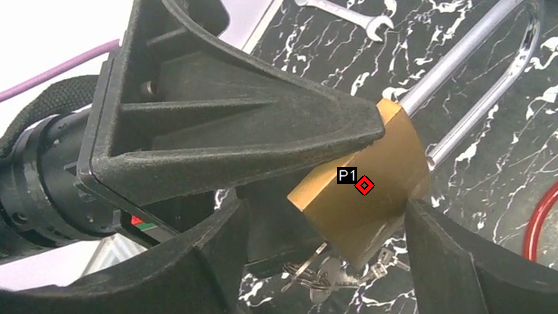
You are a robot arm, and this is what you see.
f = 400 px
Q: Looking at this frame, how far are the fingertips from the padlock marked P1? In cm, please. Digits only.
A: 3.2
